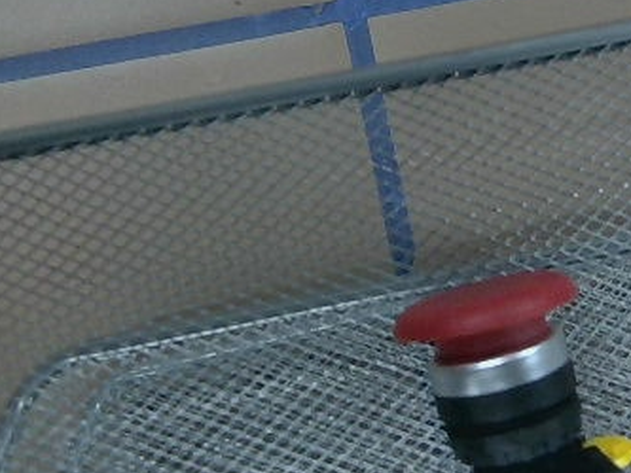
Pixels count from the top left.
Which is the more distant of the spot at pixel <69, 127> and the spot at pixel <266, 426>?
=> The spot at pixel <266, 426>
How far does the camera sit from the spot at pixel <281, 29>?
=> 35.9 cm
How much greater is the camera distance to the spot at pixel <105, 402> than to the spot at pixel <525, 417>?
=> 10.2 cm
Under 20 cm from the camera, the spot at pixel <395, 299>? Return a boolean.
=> False
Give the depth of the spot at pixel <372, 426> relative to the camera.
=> 33.9 cm
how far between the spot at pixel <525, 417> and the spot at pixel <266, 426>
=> 12.1 cm
